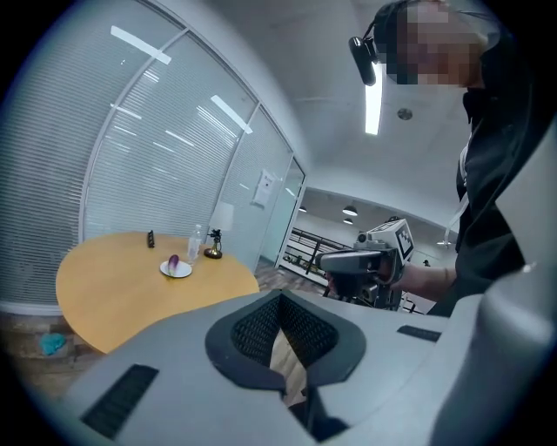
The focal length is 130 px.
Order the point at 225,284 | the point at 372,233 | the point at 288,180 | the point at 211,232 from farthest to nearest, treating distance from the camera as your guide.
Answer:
1. the point at 288,180
2. the point at 211,232
3. the point at 225,284
4. the point at 372,233

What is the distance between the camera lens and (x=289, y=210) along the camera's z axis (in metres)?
2.93

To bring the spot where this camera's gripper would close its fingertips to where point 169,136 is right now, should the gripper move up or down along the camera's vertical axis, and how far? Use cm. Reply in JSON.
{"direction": "up", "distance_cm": 73.2}

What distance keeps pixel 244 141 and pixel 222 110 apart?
422 mm

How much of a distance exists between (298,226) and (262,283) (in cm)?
313.1

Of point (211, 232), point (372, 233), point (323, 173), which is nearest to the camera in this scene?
point (372, 233)

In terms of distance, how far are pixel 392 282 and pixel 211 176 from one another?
4.659ft

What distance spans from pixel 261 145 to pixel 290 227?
194.4cm

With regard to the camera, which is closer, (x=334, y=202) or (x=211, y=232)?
(x=211, y=232)

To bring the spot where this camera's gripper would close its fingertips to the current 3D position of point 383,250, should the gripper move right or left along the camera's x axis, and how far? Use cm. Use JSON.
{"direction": "right", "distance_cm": 17.3}

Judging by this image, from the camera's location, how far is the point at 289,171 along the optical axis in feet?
7.97

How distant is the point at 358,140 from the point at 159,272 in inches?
128.02

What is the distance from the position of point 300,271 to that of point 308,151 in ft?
9.34

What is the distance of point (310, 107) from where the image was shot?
178.6 centimetres

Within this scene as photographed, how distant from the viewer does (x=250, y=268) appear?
2.17 m

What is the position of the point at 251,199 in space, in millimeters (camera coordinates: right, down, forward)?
(-355, -349, 1741)

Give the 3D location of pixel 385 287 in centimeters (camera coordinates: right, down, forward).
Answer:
(20.1, 11.6, 19.2)

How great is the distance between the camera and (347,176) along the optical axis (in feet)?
8.67

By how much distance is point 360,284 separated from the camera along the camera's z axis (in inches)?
8.22

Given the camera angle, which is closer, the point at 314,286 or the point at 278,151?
the point at 278,151

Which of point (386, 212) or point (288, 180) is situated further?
point (386, 212)

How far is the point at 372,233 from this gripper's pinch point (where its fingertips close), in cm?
22.0

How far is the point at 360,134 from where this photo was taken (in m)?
1.93

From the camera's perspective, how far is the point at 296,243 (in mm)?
3439

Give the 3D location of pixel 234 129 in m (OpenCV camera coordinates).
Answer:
(-0.458, -1.003, 1.167)

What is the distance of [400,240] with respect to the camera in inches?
7.01

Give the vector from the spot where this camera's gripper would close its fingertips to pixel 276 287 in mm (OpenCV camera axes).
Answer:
(-41, 1033, 2058)
